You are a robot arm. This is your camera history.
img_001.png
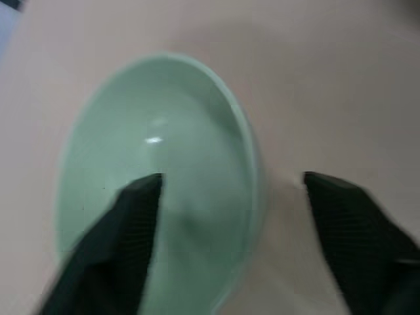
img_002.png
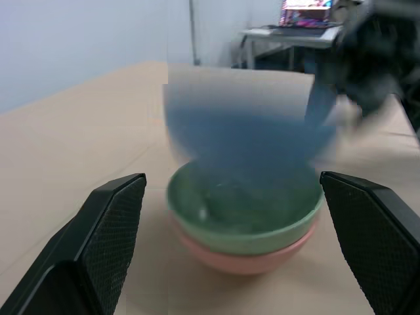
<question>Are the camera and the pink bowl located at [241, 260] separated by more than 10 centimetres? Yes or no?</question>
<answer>Yes.</answer>
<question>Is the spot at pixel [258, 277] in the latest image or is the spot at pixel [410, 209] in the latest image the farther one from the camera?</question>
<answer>The spot at pixel [258, 277] in the latest image.</answer>
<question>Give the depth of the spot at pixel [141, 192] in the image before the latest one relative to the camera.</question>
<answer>~8 centimetres.</answer>
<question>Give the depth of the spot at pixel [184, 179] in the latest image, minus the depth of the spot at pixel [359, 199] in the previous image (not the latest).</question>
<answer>15 centimetres.</answer>
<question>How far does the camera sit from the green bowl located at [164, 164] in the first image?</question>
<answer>~16 centimetres.</answer>
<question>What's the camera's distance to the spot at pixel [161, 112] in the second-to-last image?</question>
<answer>~16 centimetres.</answer>
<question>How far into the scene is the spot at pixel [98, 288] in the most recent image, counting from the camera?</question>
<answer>~6 centimetres.</answer>
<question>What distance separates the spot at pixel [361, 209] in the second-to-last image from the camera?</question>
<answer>~7 centimetres.</answer>
